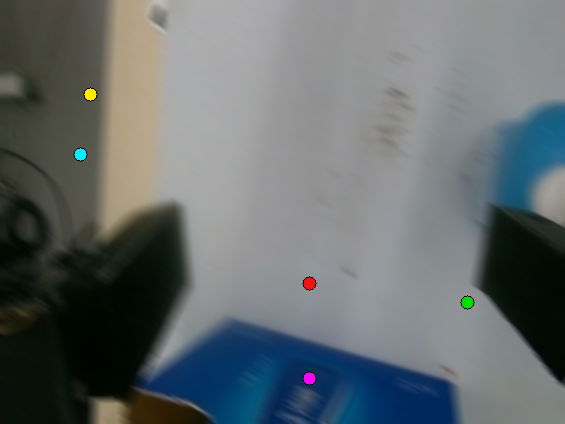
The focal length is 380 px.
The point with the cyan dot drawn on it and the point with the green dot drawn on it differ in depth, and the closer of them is the point with the green dot drawn on it.
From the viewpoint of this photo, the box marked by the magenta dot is 13 inches away.
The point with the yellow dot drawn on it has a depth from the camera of 52 inches.
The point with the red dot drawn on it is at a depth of 16 inches.
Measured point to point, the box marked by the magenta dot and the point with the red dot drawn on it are 4 inches apart.
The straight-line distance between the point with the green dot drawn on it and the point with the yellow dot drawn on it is 53 inches.
